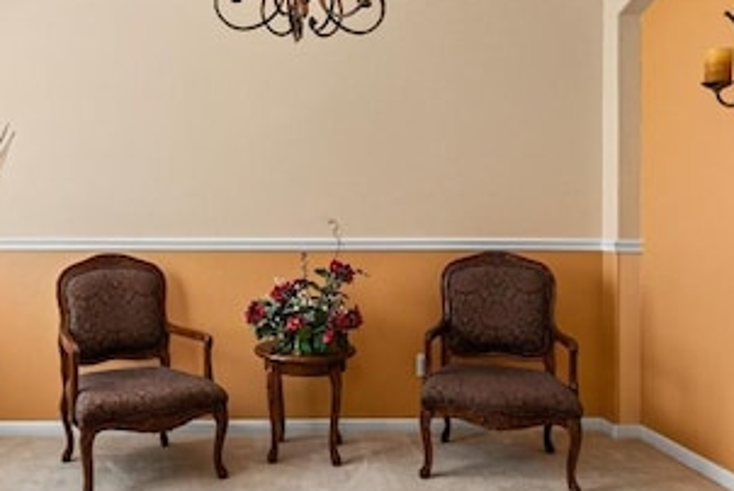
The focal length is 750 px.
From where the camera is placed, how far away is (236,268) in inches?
154

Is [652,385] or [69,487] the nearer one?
[69,487]

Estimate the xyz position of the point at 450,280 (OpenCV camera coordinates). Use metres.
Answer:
(0.40, 0.17, 3.90)

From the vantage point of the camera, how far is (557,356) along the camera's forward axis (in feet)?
14.2

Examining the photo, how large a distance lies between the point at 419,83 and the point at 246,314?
153 cm

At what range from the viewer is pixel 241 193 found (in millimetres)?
3894

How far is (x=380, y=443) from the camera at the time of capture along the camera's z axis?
12.7ft

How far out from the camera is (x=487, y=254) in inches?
157

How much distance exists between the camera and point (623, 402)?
13.8 ft

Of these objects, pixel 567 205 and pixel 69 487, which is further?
pixel 567 205

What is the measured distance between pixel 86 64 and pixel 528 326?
8.56 ft

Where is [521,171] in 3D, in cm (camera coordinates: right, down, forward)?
(80, -40, 417)

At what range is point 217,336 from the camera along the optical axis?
392cm

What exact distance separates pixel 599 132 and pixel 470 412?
71.5 inches

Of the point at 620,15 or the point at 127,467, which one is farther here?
the point at 620,15

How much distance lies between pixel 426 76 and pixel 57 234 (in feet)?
6.97

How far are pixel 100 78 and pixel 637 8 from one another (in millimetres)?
2791

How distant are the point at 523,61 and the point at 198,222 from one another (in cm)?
194

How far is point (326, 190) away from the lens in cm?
398

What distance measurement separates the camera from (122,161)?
3.75m

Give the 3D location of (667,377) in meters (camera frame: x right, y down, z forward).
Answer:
(1.44, 0.65, 3.99)
